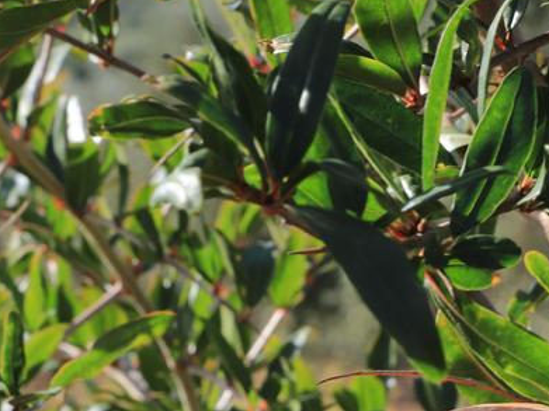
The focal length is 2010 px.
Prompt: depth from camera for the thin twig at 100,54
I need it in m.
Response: Maybe 0.554 m.

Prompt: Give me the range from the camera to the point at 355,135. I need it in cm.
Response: About 44.4 cm from the camera.

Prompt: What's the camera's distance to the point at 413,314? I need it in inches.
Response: 15.0 in from the camera.

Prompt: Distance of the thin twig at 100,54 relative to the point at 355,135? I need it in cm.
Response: Close to 13.8 cm.

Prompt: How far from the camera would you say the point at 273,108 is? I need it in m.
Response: The point at 273,108 sits about 0.404 m away.

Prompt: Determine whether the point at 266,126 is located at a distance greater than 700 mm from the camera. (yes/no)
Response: No

